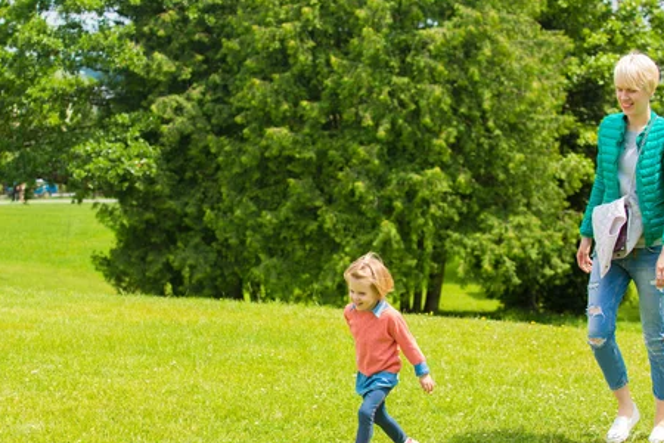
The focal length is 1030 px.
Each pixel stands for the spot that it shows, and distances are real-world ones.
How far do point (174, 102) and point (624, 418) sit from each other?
21.2 meters

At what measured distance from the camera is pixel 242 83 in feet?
90.0

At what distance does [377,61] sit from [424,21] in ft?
5.63

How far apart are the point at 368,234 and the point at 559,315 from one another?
9959 millimetres

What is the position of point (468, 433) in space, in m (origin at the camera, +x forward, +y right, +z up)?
(8.56, 1.12, -1.74)

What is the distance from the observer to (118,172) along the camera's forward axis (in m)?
26.8

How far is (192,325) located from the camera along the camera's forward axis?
14.3m

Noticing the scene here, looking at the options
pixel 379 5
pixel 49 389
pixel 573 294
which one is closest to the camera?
pixel 49 389

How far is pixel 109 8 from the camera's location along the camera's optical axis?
94.6 ft

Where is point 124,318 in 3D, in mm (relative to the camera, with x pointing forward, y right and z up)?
(15177, -3063, -1429)

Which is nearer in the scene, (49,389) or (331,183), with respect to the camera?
(49,389)

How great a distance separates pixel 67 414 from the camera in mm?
9074

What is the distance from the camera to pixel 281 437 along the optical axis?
831 cm

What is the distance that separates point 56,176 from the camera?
28538mm

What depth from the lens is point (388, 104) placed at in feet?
83.3

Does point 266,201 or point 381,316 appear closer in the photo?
point 381,316

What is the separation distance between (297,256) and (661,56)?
1314 centimetres

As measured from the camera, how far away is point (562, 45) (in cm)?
2752

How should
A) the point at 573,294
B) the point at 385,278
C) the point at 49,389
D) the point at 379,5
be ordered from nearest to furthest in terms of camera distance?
the point at 385,278 → the point at 49,389 → the point at 379,5 → the point at 573,294

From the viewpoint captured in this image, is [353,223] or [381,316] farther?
[353,223]

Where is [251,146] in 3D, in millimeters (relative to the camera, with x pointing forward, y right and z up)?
(26529, -2072, 1920)

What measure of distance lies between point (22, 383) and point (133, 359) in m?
1.55

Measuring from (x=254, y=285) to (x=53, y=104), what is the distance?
303 inches
